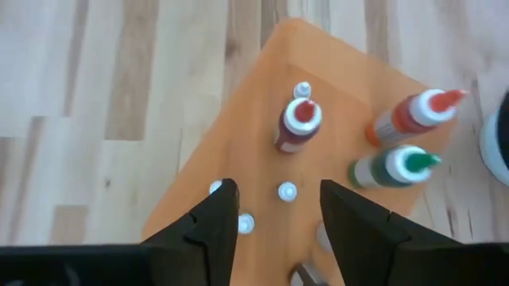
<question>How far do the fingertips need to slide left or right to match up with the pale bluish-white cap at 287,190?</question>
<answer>That's 18 millimetres to the right.</answer>
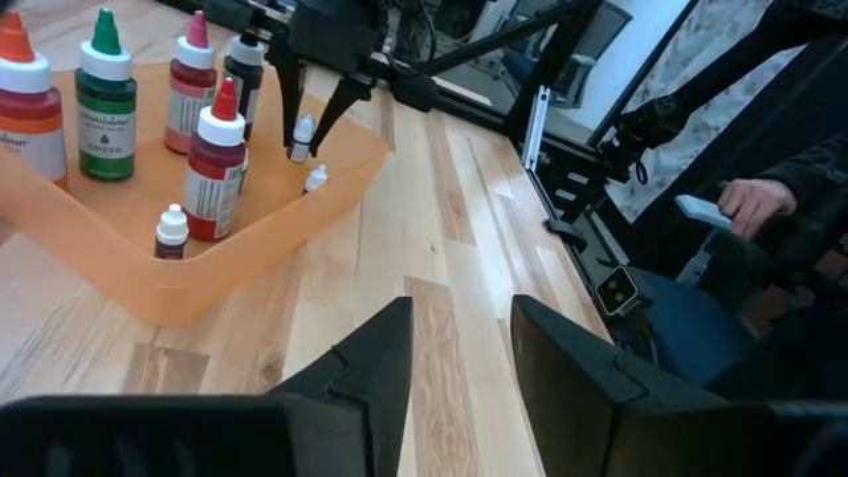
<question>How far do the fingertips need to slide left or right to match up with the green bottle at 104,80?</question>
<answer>That's 225 millimetres to the left.</answer>
